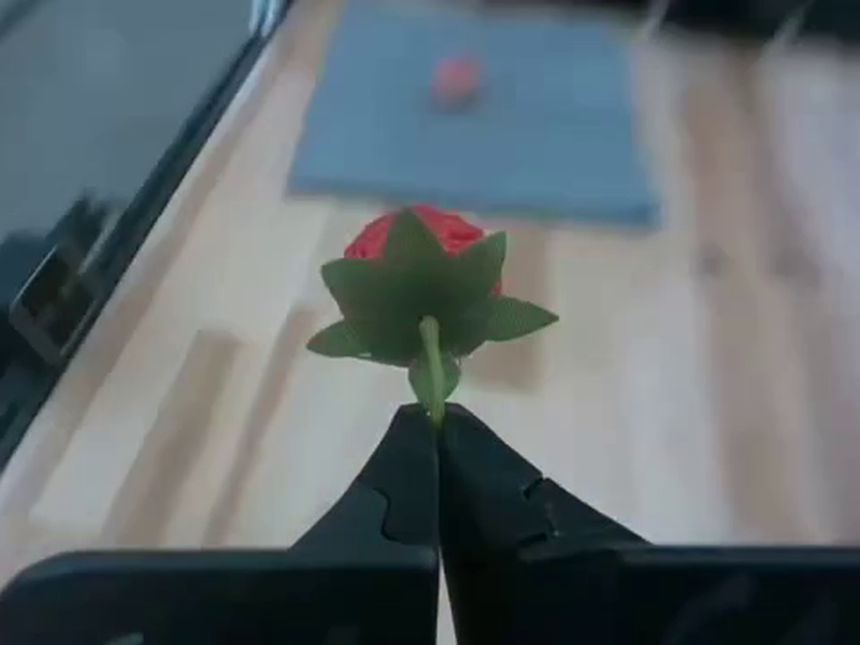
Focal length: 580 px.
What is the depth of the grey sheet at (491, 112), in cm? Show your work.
Physical size ≈ 22.9 cm
Endpoints: (313, 95), (631, 126)
Size in pixels = √((631 - 313)² + (126 - 95)²) = 320 px
Depth = focal length × physical size / size in pixels = 580 × 22.9 / 320 = 41.5 cm
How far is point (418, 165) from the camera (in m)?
0.380
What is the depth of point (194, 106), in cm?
41.3
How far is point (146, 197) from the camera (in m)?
0.355
